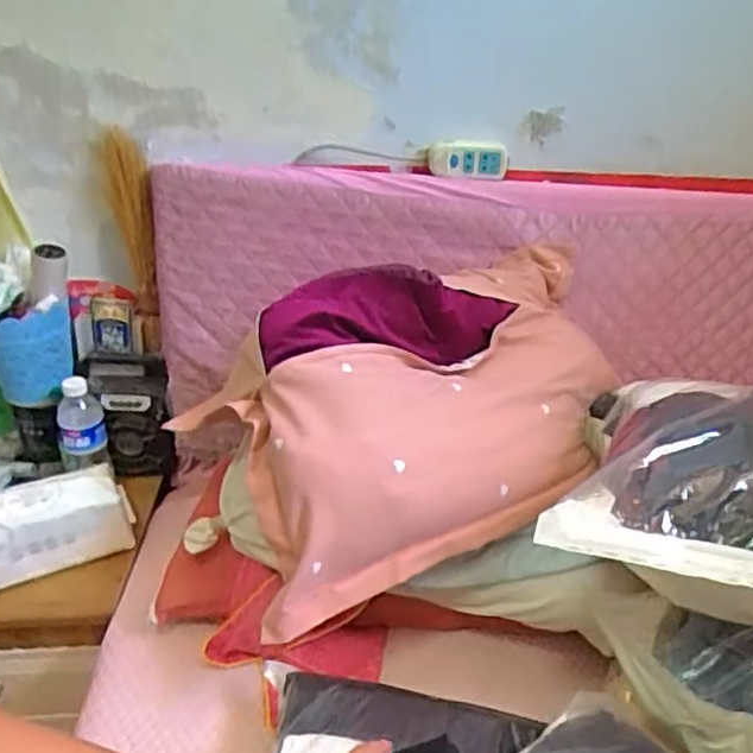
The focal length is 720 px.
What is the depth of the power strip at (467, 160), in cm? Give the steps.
Edges: (426, 157), (508, 161)
True span: about 12.8 cm
Apparent span = sqrt((508 - 426)^2 + (161 - 157)^2) = 82 px
Depth = focal length * true span / apparent span = 720 * 12.8 / 82 = 112.4 cm
